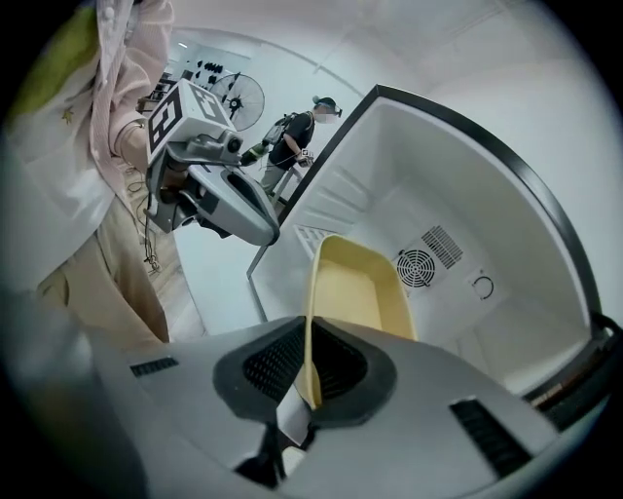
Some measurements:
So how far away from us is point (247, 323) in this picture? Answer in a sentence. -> Relative to the camera, point (247, 323) sits at a depth of 305 millimeters.
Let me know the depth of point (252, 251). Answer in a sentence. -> The depth of point (252, 251) is 439 millimeters.
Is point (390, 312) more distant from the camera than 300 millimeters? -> Nope.
